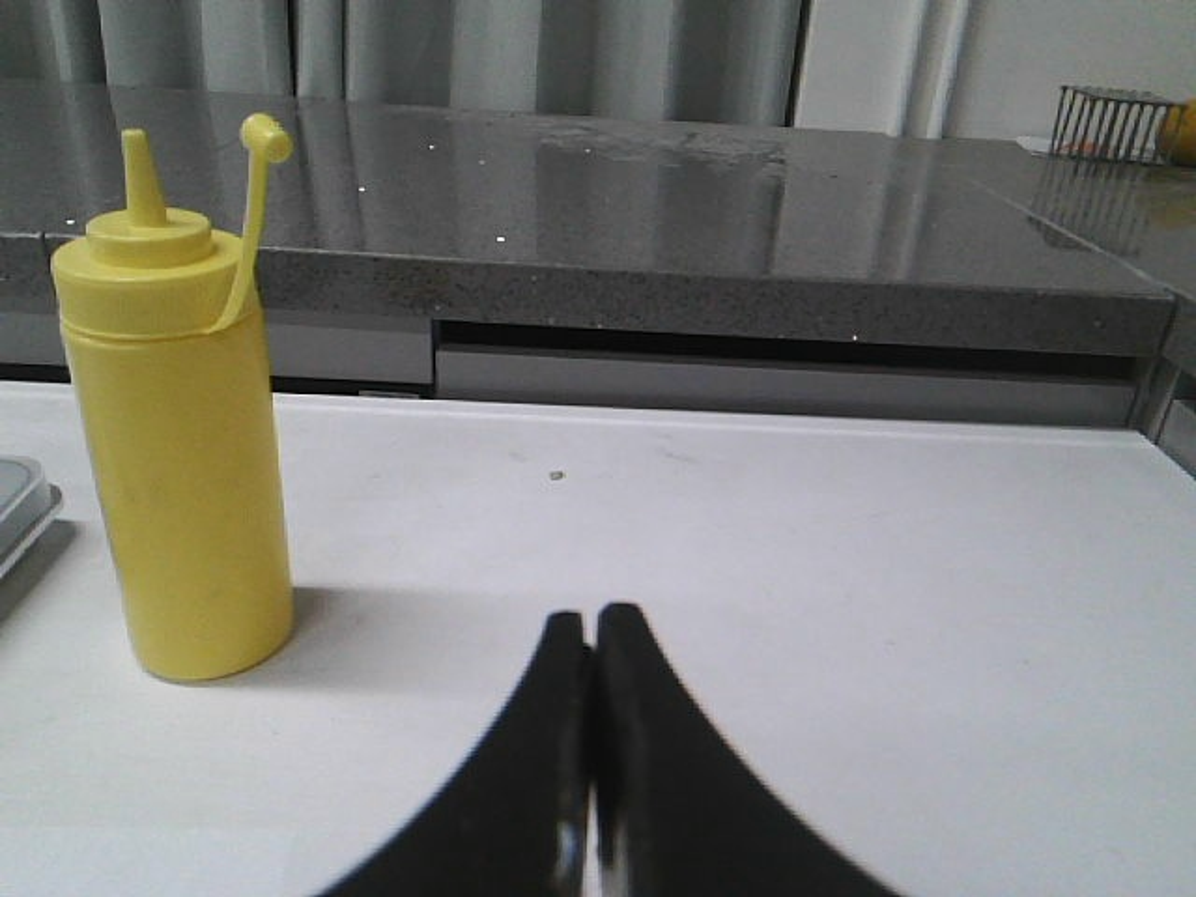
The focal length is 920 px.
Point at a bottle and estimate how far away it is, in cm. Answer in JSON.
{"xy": [159, 307], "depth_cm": 29.3}
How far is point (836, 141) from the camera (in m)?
1.027
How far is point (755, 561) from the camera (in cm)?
45.2
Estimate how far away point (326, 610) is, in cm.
40.1
